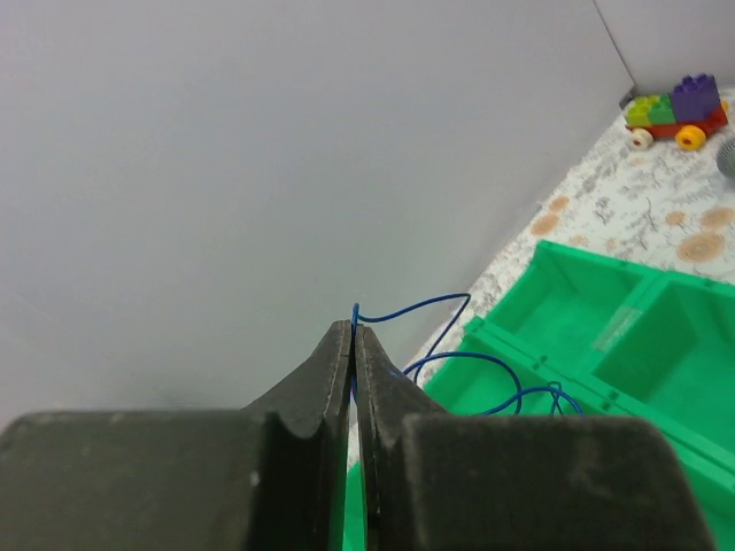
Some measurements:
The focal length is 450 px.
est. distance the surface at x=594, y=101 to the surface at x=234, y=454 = 79.3 centimetres.
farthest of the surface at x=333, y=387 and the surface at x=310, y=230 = The surface at x=310, y=230.
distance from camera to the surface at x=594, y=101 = 67.6 centimetres.
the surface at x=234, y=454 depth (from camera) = 3.2 centimetres.
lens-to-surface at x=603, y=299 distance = 46.2 centimetres.
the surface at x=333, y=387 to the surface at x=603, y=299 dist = 45.3 centimetres.
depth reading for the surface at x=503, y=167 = 64.0 centimetres.
